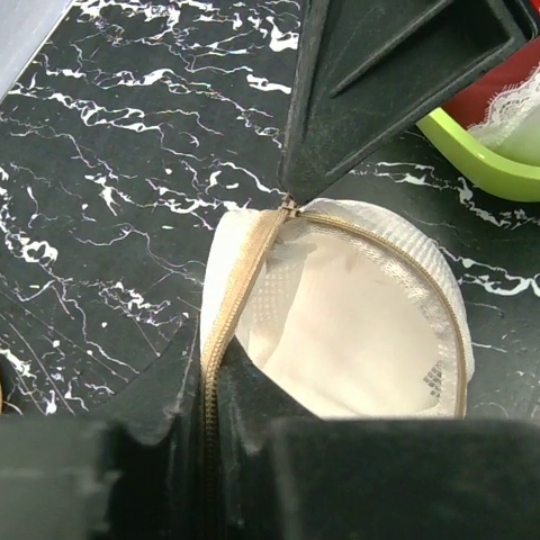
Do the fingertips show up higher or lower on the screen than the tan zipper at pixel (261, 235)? lower
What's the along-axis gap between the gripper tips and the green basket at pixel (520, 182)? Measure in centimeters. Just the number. 15.4
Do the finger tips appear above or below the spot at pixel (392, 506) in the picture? above
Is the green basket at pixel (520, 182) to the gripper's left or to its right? right
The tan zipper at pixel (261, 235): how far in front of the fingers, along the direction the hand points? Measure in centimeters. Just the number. 2.0
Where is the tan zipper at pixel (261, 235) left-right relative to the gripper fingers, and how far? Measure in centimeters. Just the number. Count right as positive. 1.5
